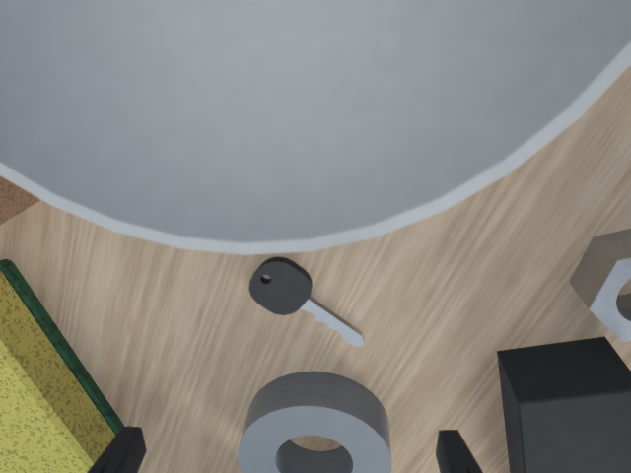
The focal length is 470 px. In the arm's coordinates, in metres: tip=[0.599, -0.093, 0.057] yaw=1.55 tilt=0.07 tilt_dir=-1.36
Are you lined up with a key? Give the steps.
Key: at (295, 296)
Where the gripper would land: (308, 322)
Gap right in the image ≈ -0.004 m
Gap up in the image ≈ 0.014 m
Image right, in the arm's axes = (cos(yaw), sin(yaw)) = (cos(1.55), sin(1.55)) = (0.021, 1.000)
Image up, in the arm's axes = (-sin(yaw), cos(yaw)) = (-1.000, 0.021)
Move = gap right × image right + gap up × image up = -0.004 × (0.021, 1.000) + 0.014 × (-1.000, 0.021) = (-0.014, -0.004) m
Target = tip + move = (0.599, -0.093) + (-0.014, -0.004) = (0.585, -0.097) m
Length of the move = √((-0.014)² + (-0.004)²) = 0.015 m
Lined up (within 0.02 m)? 0.015 < 0.02, so yes
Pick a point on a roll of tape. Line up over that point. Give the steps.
Roll of tape: at (315, 414)
Where the gripper would land: (308, 322)
Gap right in the image ≈ 0.004 m
Gap up in the image ≈ -0.029 m
Image right, in the arm's axes = (cos(yaw), sin(yaw)) = (cos(1.55), sin(1.55)) = (0.021, 1.000)
Image up, in the arm's axes = (-sin(yaw), cos(yaw)) = (-1.000, 0.021)
Move = gap right × image right + gap up × image up = 0.004 × (0.021, 1.000) + (-0.029) × (-1.000, 0.021) = (0.029, 0.003) m
Target = tip + move = (0.599, -0.093) + (0.029, 0.003) = (0.628, -0.090) m
Length of the move = √(0.029² + 0.003²) = 0.029 m
Lined up already (within 0.02 m)? 0.029 ≥ 0.02, so no
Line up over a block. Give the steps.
Block: at (566, 408)
Where the gripper would land: (308, 322)
Gap right in the image ≈ 0.089 m
Gap up in the image ≈ -0.010 m
Image right, in the arm's axes = (cos(yaw), sin(yaw)) = (cos(1.55), sin(1.55)) = (0.021, 1.000)
Image up, in the arm's axes = (-sin(yaw), cos(yaw)) = (-1.000, 0.021)
Move = gap right × image right + gap up × image up = 0.089 × (0.021, 1.000) + (-0.010) × (-1.000, 0.021) = (0.012, 0.089) m
Target = tip + move = (0.599, -0.093) + (0.012, 0.089) = (0.611, -0.004) m
Length of the move = √(0.012² + 0.089²) = 0.090 m
Lined up already (within 0.02 m)? 0.090 ≥ 0.02, so no
